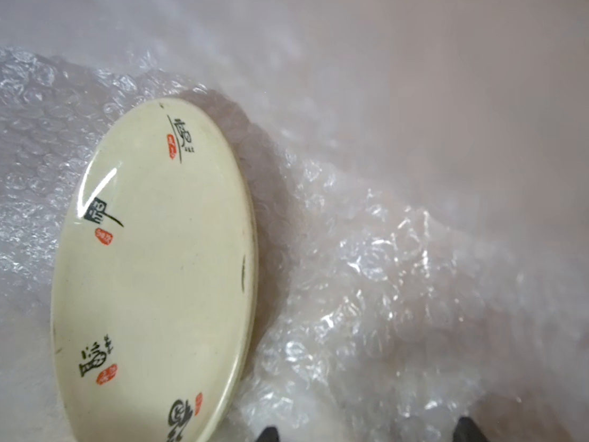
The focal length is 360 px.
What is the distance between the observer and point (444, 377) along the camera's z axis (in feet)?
0.307

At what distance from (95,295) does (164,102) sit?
0.097 meters

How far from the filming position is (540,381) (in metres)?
0.078

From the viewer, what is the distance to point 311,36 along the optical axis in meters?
0.148

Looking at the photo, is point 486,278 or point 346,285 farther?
point 346,285

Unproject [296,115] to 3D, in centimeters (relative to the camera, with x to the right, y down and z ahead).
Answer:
(0.2, -3.9, 14.7)

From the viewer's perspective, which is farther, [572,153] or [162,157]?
[162,157]

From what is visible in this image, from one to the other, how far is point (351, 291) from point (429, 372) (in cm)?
3.5

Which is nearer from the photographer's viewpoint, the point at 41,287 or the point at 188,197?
the point at 188,197

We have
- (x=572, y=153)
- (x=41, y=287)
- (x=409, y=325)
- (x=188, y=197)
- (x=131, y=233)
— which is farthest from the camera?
(x=41, y=287)

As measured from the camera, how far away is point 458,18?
10.9 centimetres

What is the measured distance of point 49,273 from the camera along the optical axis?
0.259 metres

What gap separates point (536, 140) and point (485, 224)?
0.025m

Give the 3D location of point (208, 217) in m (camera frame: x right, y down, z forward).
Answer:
(-0.033, -0.001, 0.152)

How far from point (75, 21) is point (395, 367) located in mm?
321

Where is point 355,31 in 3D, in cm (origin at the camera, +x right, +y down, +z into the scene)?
(2.3, -6.4, 13.4)

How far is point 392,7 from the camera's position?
0.412 ft

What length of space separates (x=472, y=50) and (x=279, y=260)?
0.093 m

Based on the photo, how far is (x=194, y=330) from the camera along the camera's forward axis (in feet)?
0.495

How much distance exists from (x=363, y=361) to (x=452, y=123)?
0.075 meters

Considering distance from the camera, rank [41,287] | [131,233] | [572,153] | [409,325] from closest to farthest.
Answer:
[572,153], [409,325], [131,233], [41,287]

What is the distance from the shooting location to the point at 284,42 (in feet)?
0.517

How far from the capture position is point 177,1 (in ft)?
0.707
